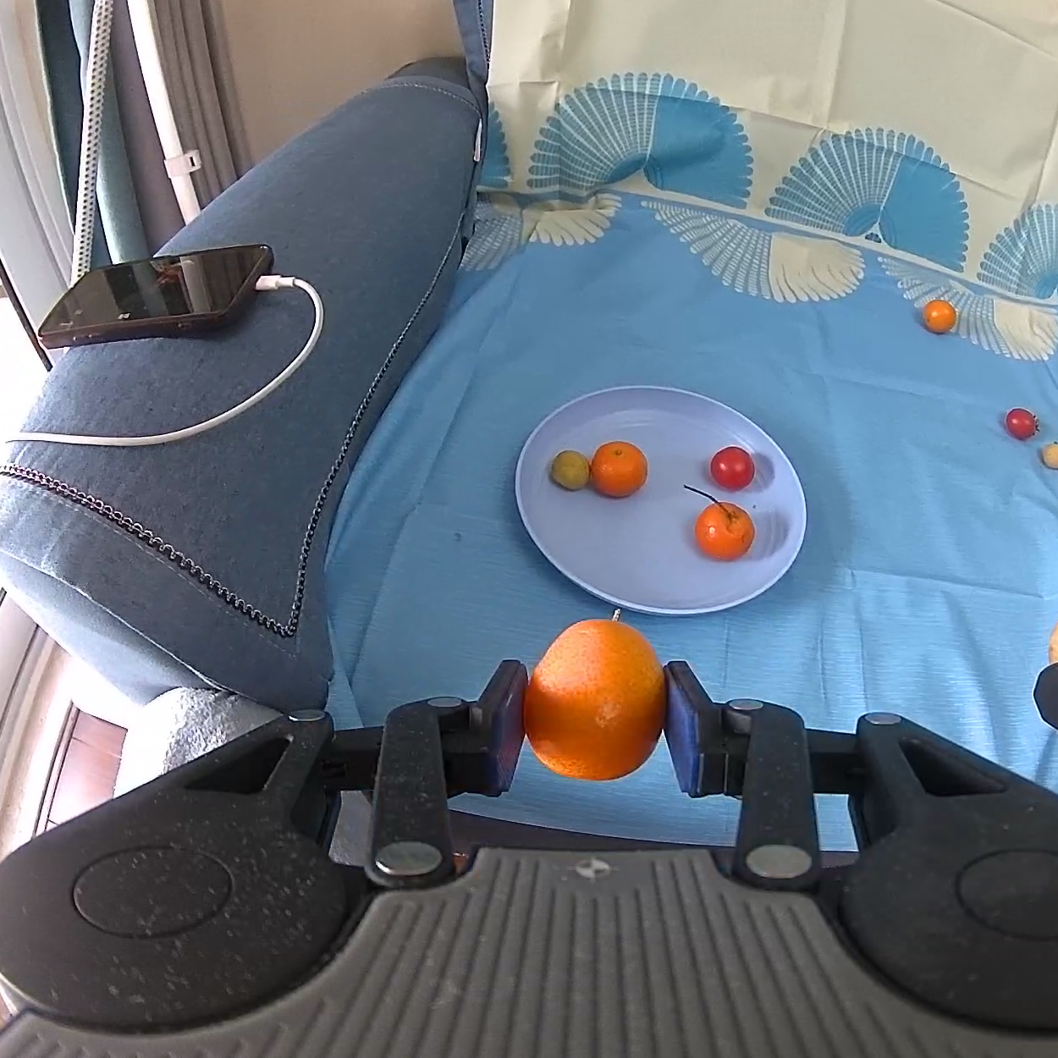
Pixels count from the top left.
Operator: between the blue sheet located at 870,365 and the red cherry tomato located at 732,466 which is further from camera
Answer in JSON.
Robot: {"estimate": "blue sheet"}
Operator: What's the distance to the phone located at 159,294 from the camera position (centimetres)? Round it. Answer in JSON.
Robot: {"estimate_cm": 29}
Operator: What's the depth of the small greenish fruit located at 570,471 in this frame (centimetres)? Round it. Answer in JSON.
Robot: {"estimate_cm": 42}
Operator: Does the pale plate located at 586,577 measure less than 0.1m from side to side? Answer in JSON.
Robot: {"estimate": false}
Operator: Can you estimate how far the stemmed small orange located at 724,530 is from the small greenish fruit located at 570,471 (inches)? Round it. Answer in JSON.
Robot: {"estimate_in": 4}
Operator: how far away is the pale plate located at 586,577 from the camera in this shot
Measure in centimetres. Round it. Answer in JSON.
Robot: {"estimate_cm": 39}
